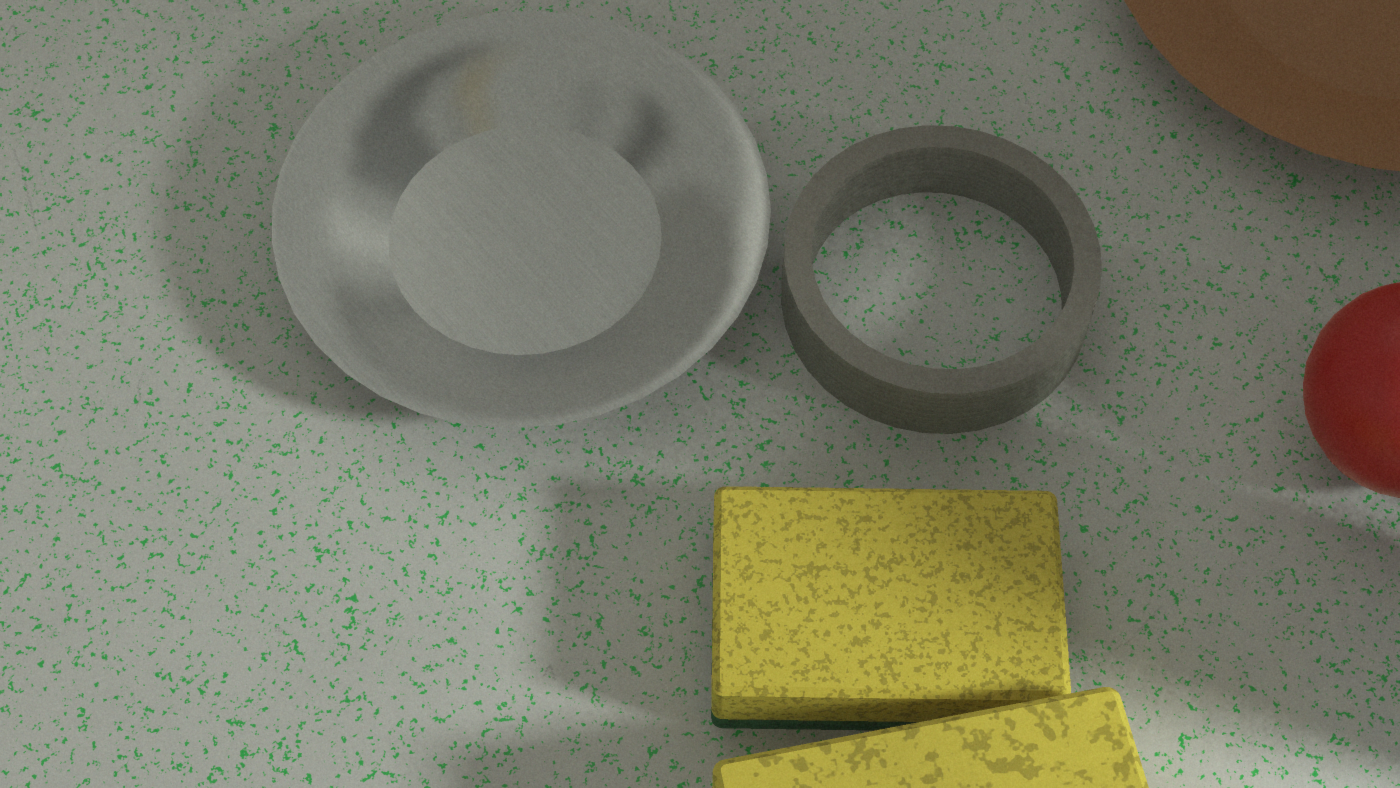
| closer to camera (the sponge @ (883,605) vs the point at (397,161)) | The sponge @ (883,605) |
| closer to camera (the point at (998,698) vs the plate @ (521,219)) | The point at (998,698) |
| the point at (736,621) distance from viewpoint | 57.4 centimetres |
